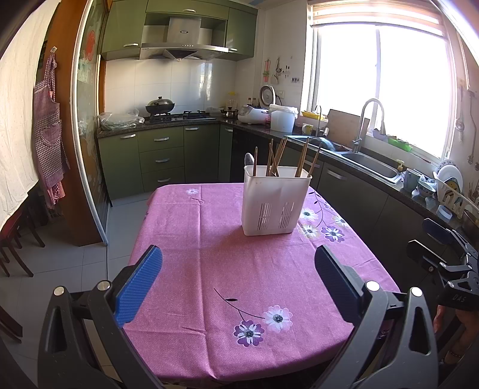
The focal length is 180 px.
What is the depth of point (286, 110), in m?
1.304
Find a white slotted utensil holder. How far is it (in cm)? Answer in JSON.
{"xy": [274, 203], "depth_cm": 39.3}
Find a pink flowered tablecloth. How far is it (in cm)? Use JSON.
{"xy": [227, 269], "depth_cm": 34.3}
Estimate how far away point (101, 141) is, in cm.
129.8
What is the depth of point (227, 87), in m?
2.221
